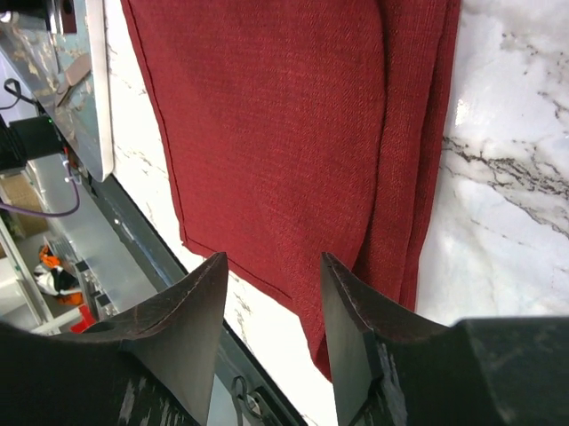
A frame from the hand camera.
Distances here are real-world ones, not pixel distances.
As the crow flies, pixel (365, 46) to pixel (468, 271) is 11.0 centimetres.
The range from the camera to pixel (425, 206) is 15.5 centimetres.
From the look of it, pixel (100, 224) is 63.1 centimetres from the camera.
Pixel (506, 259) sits 14.6 centimetres from the camera.
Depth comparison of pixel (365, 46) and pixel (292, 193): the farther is pixel (292, 193).
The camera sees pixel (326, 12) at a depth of 15.2 centimetres.
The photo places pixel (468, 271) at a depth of 16.1 centimetres.
